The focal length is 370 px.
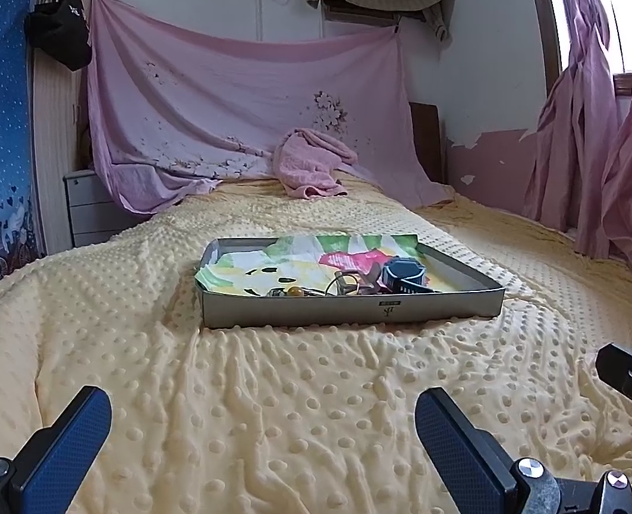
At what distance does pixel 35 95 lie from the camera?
1008 mm

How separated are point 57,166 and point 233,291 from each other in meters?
1.35

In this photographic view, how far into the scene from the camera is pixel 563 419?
0.22 m

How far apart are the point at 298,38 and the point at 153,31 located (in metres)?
0.78

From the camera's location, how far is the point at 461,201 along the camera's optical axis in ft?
5.22

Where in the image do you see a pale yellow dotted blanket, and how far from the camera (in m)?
(270, 467), 0.185 m

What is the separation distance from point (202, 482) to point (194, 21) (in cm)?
207.5

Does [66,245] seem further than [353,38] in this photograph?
No

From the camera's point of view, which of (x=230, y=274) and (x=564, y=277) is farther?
(x=564, y=277)

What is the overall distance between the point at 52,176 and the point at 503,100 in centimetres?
197.7

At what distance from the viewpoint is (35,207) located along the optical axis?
1.07 metres

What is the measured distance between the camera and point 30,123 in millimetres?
981

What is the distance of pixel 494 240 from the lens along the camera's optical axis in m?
1.05

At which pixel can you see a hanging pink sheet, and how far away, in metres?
(246, 92), 1.686 metres

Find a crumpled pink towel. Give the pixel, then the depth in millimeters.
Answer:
[311,163], 1406 millimeters

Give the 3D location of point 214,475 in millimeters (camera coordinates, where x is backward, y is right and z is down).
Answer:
(-174, -54, 122)

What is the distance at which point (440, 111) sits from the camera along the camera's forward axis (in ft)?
6.37

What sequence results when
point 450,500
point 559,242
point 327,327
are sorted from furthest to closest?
point 559,242 → point 327,327 → point 450,500

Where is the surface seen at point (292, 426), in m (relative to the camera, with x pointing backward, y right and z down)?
(-0.220, -0.013, 0.110)

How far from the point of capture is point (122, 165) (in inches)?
52.94
